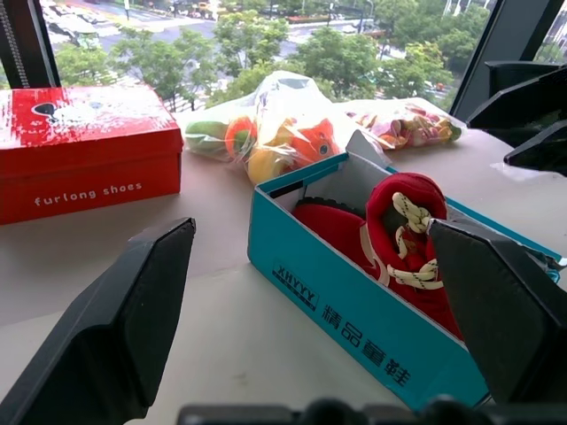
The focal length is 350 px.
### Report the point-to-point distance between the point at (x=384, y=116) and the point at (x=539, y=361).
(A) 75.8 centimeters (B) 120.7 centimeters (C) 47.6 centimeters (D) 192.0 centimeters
(C)

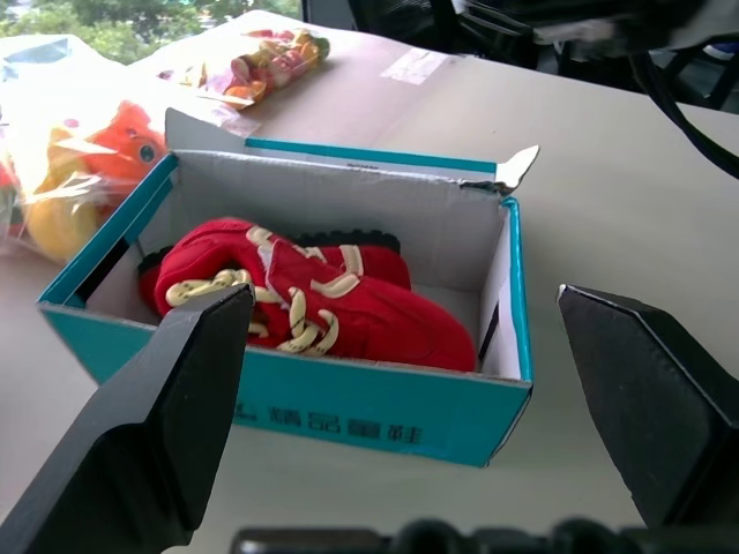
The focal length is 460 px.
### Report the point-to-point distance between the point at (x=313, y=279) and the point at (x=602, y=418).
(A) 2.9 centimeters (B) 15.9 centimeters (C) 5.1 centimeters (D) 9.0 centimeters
(B)

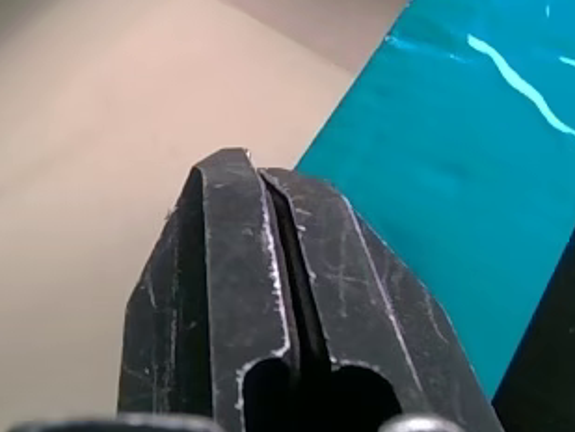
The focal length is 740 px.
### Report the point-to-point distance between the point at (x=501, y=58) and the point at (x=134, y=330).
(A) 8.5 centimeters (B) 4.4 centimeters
(A)

